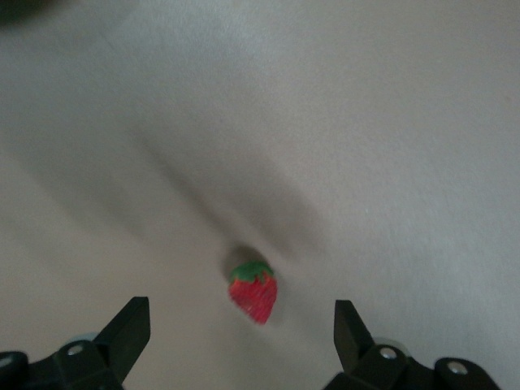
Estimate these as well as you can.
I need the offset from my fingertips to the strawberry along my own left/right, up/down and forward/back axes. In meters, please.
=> Looks like 0.004 meters to the right, 0.006 meters up and 0.022 meters forward.
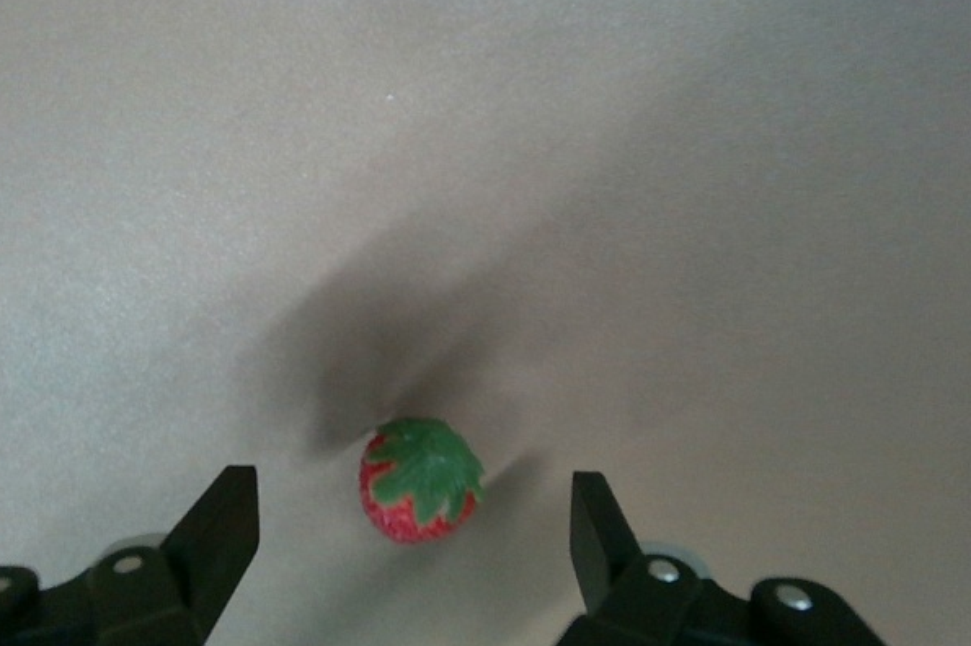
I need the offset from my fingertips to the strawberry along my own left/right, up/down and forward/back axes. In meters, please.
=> Looks like 0.003 meters to the right, 0.017 meters up and 0.014 meters back.
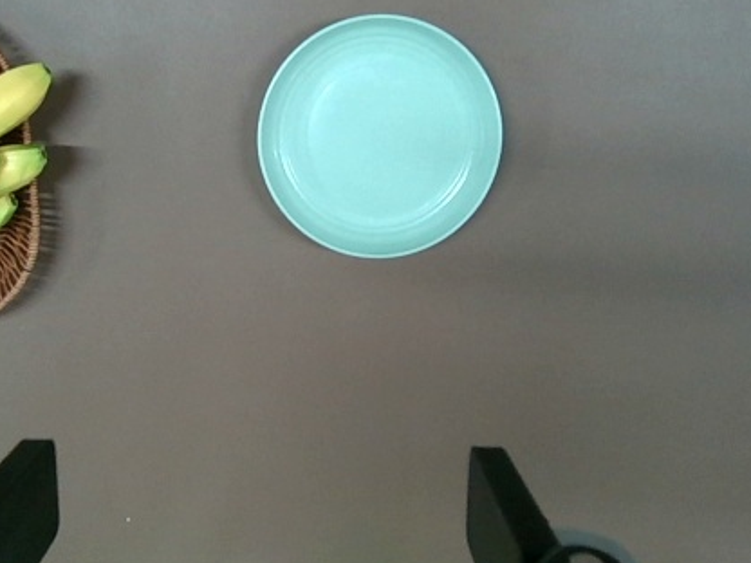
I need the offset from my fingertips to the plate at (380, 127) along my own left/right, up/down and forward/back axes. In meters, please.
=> Looks like 0.070 meters to the right, 0.103 meters up and 0.431 meters forward.
